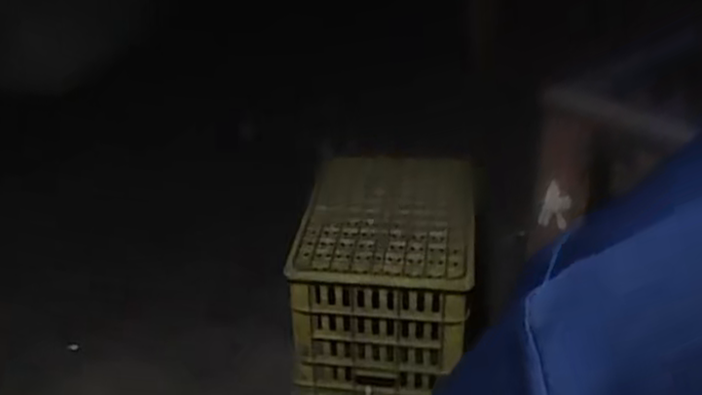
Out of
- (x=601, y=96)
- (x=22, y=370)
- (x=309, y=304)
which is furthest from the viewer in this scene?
(x=22, y=370)

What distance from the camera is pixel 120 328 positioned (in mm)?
1489

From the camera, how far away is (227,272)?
1476 millimetres

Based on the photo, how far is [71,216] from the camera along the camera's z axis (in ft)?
4.518

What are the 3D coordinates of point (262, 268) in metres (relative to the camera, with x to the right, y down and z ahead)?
(-0.180, 0.144, 1.496)

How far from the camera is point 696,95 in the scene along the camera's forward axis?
764mm

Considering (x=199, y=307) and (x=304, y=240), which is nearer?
(x=304, y=240)

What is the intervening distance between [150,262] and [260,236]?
0.743ft

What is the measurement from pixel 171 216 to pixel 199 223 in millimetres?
56

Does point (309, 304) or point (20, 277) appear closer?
point (309, 304)

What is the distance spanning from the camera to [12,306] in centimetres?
144.3

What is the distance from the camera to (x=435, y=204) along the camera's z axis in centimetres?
135.5

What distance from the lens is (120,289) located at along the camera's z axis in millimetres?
1458

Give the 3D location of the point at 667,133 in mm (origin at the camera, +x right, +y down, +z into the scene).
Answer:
(301, -60, 762)

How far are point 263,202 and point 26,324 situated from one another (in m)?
0.559

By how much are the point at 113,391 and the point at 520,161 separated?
88.6cm

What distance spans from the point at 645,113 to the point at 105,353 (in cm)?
116.3

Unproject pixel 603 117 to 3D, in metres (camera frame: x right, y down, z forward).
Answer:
(0.233, -0.074, 0.736)

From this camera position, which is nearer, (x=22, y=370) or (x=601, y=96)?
(x=601, y=96)

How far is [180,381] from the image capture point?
1.412 meters

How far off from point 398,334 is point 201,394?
40.0 centimetres

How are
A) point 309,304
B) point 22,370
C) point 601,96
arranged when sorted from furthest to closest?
point 22,370
point 309,304
point 601,96

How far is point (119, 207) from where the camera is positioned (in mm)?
1379
